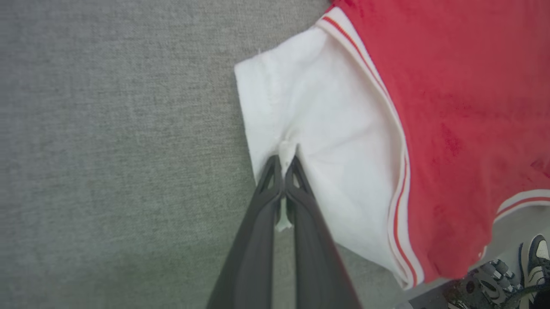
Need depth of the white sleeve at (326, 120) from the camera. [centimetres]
11.3
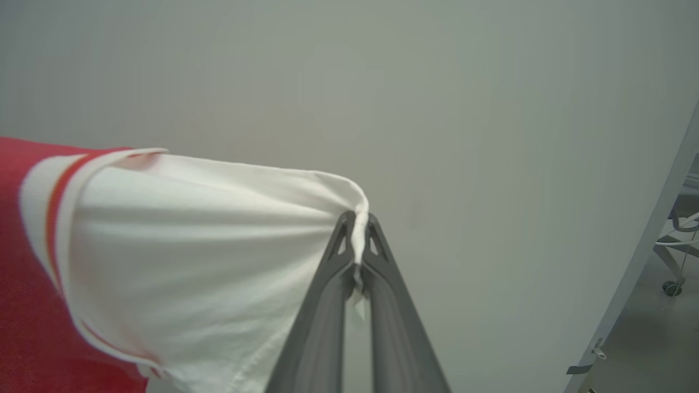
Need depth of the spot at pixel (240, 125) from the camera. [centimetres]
29.9
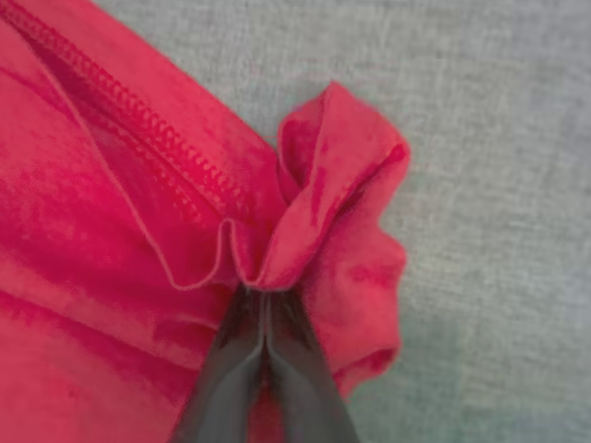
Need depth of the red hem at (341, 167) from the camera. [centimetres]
8.7
